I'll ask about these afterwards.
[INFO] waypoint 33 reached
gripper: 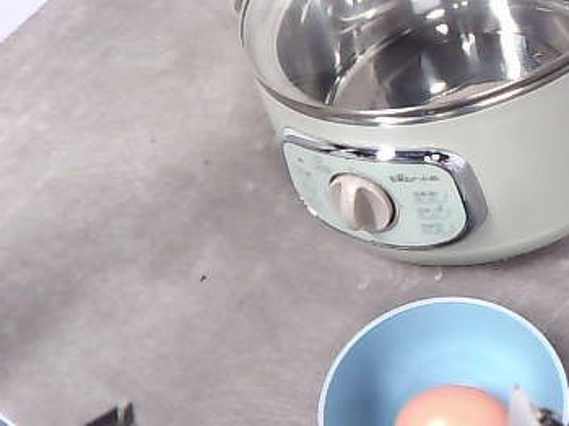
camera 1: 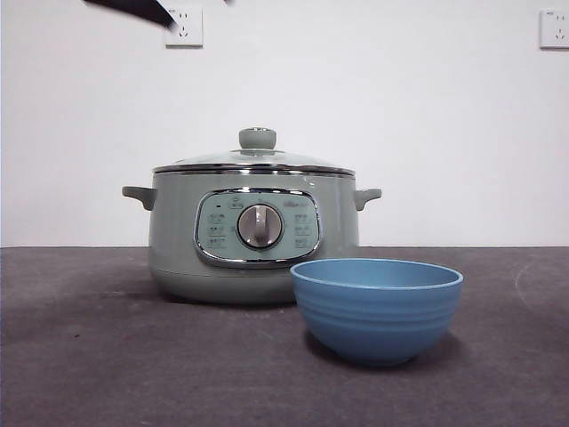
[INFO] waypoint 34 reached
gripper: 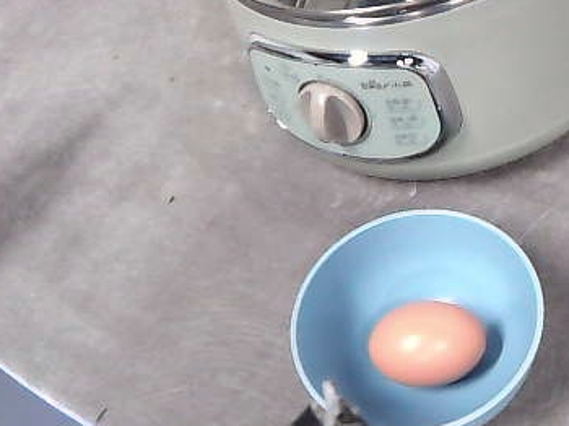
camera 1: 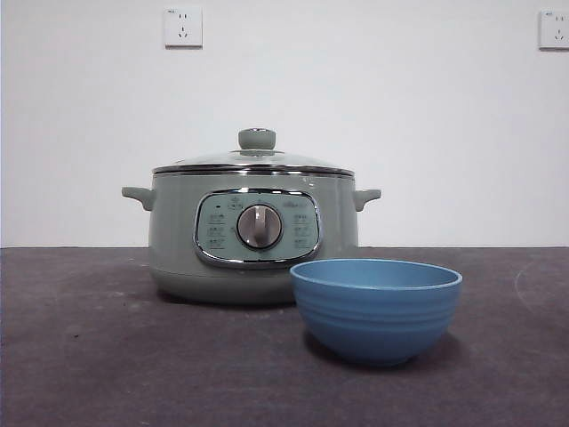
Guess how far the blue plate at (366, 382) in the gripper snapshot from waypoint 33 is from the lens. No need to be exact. approximately 15 inches
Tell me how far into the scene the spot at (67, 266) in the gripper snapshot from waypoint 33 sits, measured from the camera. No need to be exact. approximately 23 inches
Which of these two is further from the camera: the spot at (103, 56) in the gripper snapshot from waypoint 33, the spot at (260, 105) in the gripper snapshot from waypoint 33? the spot at (103, 56) in the gripper snapshot from waypoint 33
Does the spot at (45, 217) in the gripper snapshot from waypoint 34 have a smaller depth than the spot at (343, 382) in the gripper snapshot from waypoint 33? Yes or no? no
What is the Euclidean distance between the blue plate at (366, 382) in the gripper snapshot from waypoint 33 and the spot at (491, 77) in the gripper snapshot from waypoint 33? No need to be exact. approximately 10 inches
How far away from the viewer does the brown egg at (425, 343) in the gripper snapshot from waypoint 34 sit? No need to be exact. approximately 13 inches
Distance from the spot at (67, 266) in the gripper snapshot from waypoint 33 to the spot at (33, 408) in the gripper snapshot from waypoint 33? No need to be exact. approximately 5 inches
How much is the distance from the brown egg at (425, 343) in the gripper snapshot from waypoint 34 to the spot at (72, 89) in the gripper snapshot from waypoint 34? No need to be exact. approximately 16 inches
